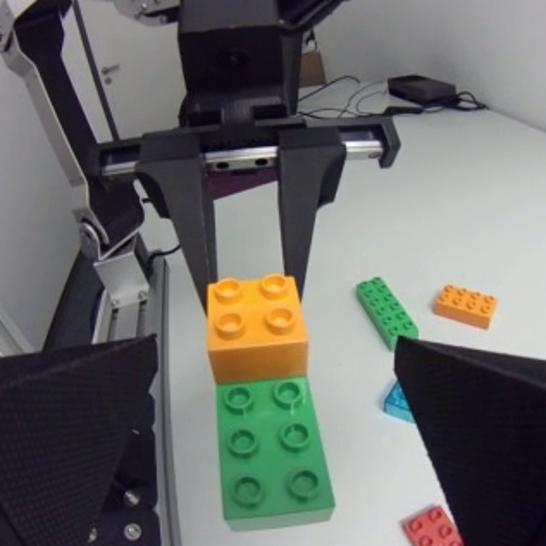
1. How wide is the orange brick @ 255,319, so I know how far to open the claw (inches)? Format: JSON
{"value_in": 1.2}
